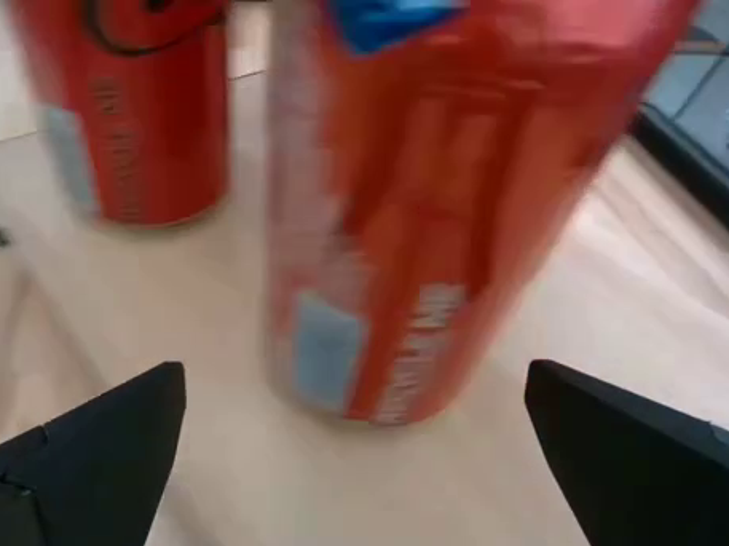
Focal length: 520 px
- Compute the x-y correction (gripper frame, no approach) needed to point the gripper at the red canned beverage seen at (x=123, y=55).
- left: 0.064 m, up: 0.067 m
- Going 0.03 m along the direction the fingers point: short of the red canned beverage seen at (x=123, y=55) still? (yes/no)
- yes
